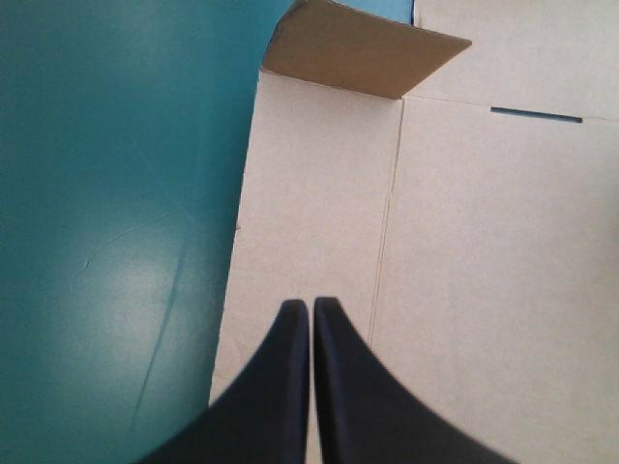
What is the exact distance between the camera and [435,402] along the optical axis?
308mm

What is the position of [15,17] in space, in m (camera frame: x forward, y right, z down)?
(0.349, -0.209, -0.138)

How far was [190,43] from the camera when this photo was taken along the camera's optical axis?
34.1cm

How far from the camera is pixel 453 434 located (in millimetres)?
64

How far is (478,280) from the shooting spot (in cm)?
31.1

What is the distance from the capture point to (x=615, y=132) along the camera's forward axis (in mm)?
314

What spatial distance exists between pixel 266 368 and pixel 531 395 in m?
0.283

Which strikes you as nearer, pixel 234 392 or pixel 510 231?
pixel 234 392

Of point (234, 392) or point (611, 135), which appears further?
point (611, 135)

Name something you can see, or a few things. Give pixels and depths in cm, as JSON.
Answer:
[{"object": "teal-green cover", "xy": [117, 193], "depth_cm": 33.7}, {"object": "brown box", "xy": [484, 243], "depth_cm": 31.3}]

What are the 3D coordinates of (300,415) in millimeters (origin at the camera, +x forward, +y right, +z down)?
(71, -1, 31)

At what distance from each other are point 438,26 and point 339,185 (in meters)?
0.130

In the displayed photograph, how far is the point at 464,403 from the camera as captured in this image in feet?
1.008

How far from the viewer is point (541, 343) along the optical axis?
0.307m

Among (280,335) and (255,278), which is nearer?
(280,335)

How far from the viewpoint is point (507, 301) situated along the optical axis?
309mm

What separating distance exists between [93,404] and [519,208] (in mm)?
313

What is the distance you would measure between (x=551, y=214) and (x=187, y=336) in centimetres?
25.4
